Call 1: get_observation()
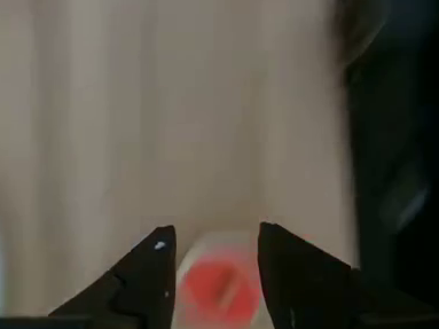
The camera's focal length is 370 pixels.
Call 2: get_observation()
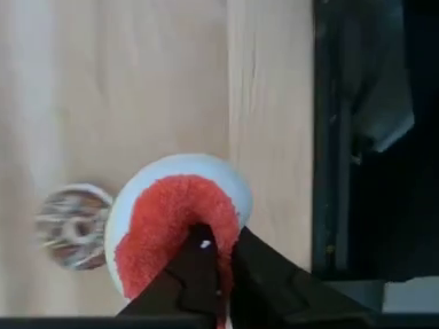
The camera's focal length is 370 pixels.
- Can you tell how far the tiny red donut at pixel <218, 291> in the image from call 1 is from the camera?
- roughly 199 millimeters
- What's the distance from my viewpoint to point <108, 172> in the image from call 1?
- roughly 217 millimeters
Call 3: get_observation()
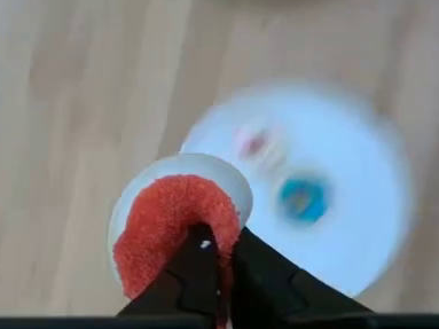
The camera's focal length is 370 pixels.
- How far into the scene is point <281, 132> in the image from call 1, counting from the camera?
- roughly 219 millimeters
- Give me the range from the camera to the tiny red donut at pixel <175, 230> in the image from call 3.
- roughly 101 millimeters
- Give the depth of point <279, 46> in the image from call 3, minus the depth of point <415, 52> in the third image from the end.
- 139 millimeters
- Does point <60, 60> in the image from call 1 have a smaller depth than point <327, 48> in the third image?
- yep
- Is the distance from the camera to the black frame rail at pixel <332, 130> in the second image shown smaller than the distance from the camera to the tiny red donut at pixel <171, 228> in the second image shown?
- nope
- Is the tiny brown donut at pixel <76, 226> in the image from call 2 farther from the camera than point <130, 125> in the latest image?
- nope
